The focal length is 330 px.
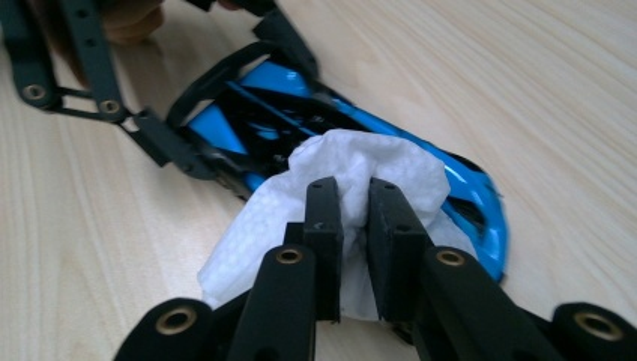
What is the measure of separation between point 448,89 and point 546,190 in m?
0.071

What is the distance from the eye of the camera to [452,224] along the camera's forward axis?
10.5 centimetres

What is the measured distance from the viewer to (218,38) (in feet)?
0.715

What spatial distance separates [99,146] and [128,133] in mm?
61

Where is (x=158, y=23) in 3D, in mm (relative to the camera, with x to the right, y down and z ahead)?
(-94, -93, 191)

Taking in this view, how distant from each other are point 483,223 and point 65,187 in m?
0.196

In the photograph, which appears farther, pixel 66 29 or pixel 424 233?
pixel 66 29

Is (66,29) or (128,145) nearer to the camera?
(66,29)

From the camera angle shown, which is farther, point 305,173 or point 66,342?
point 66,342

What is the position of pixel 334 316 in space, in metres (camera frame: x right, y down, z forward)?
(0.004, 0.030, 0.073)

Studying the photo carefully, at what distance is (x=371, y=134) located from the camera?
0.097m

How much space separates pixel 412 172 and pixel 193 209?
10.6cm

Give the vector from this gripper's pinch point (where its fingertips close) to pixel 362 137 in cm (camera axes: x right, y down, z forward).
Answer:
(0.4, -1.9, -1.6)

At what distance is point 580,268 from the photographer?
12.8 cm

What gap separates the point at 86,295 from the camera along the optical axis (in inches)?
5.43

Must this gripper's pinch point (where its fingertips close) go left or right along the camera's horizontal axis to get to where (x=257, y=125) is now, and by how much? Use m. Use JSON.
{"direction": "left", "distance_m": 0.036}

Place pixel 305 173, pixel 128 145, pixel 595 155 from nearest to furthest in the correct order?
1. pixel 305 173
2. pixel 595 155
3. pixel 128 145

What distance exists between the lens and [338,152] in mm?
95

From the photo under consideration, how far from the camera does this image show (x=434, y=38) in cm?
20.0

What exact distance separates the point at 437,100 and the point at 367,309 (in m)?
0.127

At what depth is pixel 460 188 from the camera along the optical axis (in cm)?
11.6

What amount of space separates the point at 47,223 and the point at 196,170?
8.5cm

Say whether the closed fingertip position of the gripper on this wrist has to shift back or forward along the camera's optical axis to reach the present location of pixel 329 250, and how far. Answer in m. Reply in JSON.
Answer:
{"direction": "back", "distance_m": 0.043}

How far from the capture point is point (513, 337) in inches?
1.83

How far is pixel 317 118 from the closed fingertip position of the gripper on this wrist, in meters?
0.049

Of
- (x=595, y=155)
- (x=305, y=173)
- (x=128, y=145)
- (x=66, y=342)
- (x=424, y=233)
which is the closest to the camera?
(x=424, y=233)

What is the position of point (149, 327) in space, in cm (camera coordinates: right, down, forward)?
(-2.7, 2.3, 5.2)
